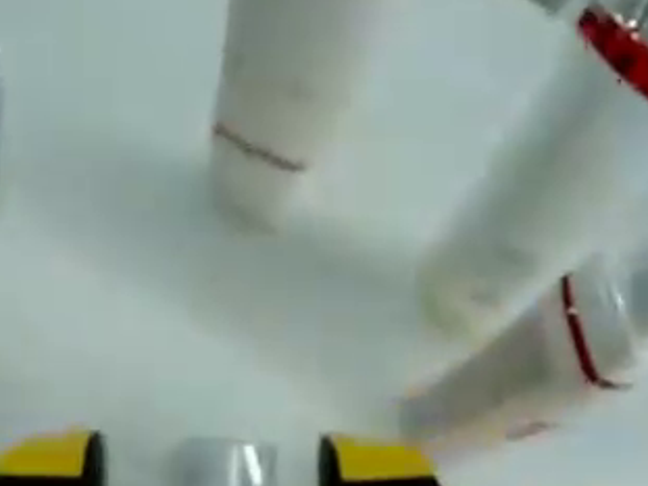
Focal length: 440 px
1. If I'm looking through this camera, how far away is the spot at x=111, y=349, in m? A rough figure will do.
0.13 m
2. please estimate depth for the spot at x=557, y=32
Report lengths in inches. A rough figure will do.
25 in
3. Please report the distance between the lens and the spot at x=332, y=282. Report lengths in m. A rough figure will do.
0.18 m
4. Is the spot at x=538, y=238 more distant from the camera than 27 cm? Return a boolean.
False
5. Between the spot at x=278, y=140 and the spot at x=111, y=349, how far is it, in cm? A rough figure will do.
9 cm
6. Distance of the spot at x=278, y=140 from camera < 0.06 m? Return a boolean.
False
